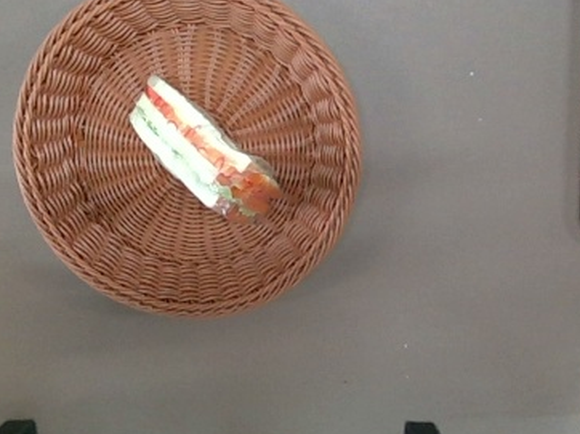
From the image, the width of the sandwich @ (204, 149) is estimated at 5 centimetres.
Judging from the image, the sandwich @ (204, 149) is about 15 centimetres long.
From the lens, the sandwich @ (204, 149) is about 48 centimetres away.
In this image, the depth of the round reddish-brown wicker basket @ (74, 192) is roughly 57 centimetres.
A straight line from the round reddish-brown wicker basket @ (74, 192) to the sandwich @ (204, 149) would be 16 centimetres long.
